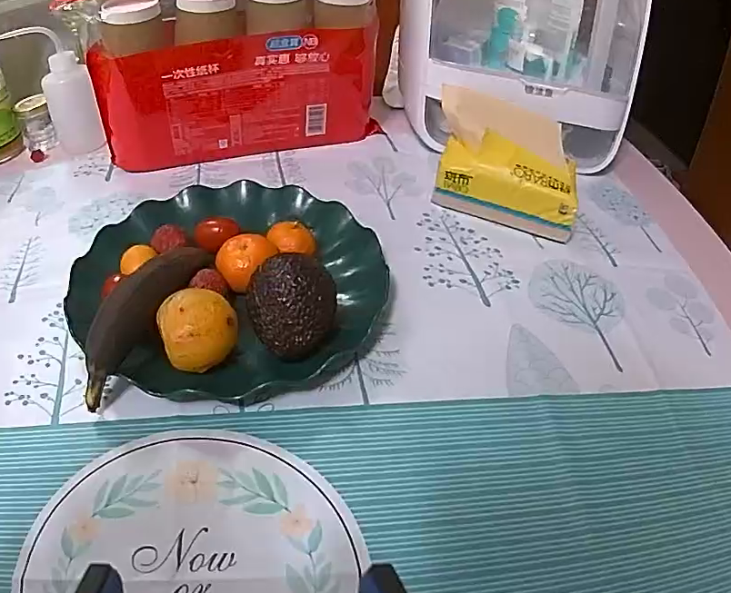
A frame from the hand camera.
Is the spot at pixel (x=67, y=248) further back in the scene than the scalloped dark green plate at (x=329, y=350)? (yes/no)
yes
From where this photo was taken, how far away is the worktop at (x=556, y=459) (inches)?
approximately 13.4 inches
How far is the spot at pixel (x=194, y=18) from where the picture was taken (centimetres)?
approximately 45.8 centimetres
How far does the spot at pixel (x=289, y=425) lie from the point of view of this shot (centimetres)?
approximately 33.7 centimetres
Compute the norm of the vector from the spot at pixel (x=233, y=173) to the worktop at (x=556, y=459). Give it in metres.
approximately 0.409 metres
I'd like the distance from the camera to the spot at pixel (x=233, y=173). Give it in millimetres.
approximately 557 millimetres
